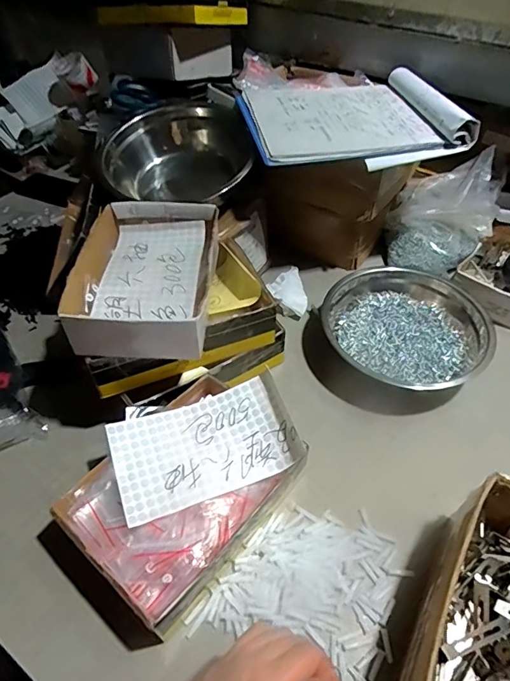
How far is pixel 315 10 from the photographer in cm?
83.6

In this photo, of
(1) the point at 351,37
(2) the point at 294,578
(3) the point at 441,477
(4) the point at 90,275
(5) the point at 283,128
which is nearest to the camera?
(2) the point at 294,578

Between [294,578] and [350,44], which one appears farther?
[350,44]

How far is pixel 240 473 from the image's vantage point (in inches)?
20.65

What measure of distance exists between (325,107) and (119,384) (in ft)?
1.76

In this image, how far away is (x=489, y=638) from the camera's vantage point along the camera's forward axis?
0.45 m

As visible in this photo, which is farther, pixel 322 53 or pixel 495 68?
pixel 322 53

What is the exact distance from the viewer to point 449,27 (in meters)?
0.73

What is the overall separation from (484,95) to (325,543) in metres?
0.76

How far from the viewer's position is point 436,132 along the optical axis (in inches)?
26.37

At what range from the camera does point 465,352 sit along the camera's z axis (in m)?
0.69

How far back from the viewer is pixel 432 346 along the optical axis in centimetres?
71.3

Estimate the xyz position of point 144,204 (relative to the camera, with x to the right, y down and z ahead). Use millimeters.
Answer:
(-153, -189, 627)

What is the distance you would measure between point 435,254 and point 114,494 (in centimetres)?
65.7

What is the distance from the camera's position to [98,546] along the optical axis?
0.49 m

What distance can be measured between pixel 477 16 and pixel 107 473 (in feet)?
2.81

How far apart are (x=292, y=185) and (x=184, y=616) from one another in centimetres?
63.7

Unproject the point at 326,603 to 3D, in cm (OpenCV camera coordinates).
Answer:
(7.7, 28.3, 48.5)

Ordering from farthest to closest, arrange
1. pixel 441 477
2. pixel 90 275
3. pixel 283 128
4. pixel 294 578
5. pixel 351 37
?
pixel 351 37 → pixel 283 128 → pixel 441 477 → pixel 90 275 → pixel 294 578

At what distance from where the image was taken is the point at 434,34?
2.436 feet

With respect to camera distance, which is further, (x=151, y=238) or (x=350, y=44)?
(x=350, y=44)

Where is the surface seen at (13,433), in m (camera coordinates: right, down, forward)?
(-0.327, 0.126, 0.610)

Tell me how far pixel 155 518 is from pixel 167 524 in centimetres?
1.7
